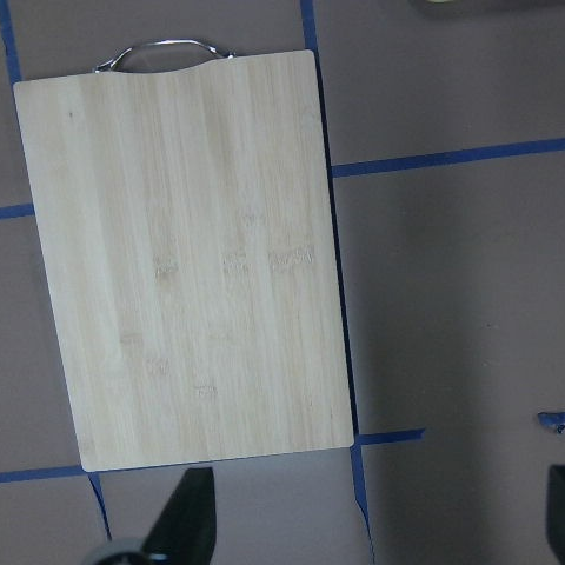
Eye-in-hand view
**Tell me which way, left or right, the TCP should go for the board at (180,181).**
left

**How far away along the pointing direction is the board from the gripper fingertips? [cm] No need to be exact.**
~30 cm

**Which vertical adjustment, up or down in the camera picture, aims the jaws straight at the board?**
up

